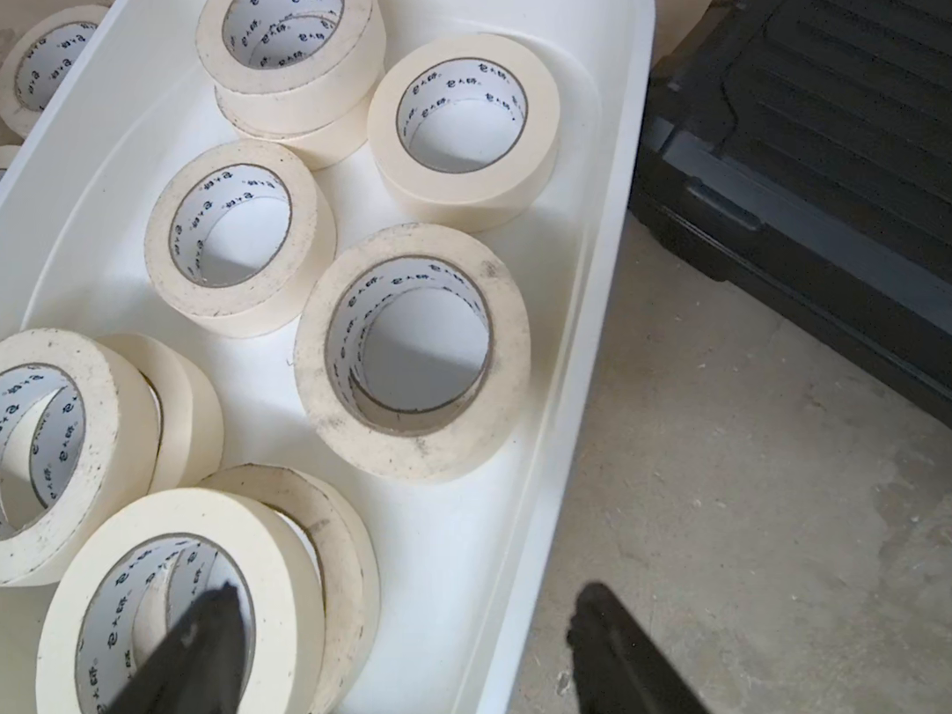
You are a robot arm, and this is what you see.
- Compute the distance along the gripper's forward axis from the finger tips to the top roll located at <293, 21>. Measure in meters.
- ~0.388m.
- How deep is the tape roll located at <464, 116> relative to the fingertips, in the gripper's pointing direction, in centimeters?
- ~34.7cm.
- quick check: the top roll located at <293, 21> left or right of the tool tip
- Left.
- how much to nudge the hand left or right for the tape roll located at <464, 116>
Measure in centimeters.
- Right 4.2cm.
